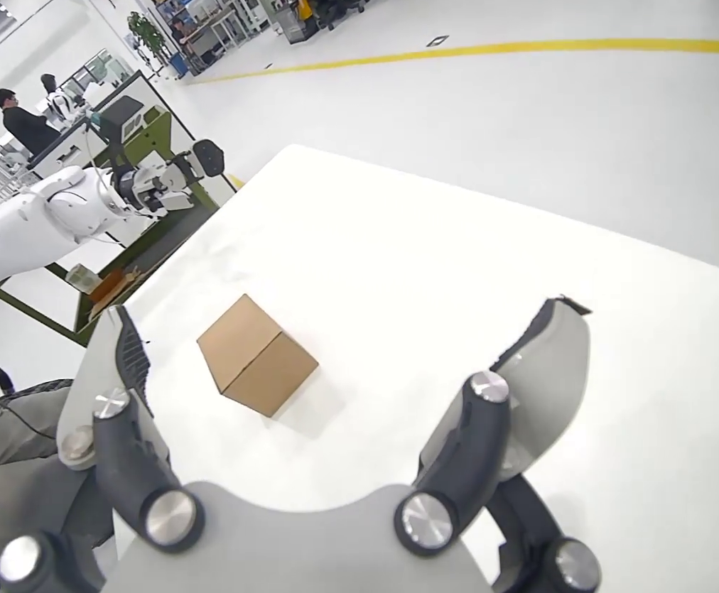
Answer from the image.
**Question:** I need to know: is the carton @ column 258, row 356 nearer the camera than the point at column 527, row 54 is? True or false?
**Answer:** true

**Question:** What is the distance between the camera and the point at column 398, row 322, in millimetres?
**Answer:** It's about 369 millimetres away.

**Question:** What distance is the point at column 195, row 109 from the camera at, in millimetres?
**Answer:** Close to 3810 millimetres.

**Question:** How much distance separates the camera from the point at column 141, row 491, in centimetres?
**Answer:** About 6.0 centimetres from the camera.

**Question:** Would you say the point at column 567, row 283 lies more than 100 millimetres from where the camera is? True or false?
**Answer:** true

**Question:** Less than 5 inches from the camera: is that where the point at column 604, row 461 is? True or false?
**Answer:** false

